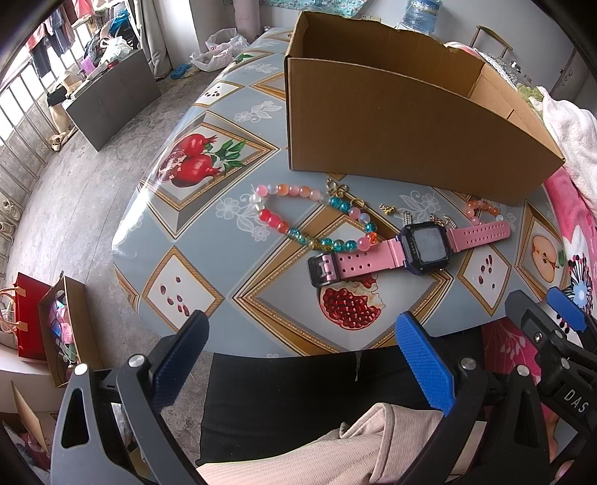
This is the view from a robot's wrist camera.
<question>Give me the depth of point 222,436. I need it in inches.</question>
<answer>approx. 7.7 inches</answer>
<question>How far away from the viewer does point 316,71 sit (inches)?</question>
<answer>approx. 4.2 inches</answer>
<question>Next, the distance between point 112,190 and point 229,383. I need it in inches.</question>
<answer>approx. 40.8 inches</answer>
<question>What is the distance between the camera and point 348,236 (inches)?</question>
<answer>approx. 7.2 inches</answer>
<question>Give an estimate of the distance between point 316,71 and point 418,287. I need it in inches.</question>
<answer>approx. 6.8 inches</answer>
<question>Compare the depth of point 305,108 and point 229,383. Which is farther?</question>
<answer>point 229,383</answer>
